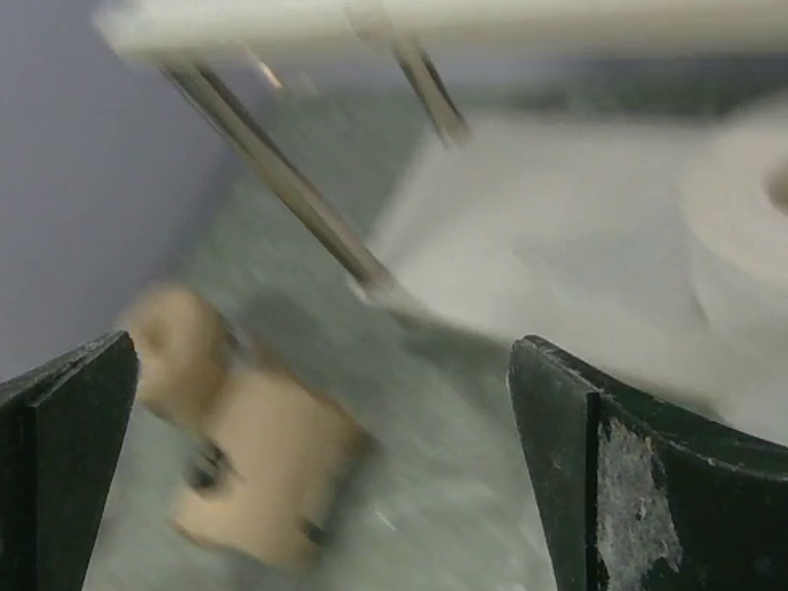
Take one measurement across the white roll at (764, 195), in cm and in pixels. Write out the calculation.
Physical span ~ 12.8 cm
Edge pixels: (764, 106), (764, 349)
Span in the image = 349 - 106 = 243 px
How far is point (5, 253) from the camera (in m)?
0.65
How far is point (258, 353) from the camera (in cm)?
63.5
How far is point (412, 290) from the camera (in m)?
0.50
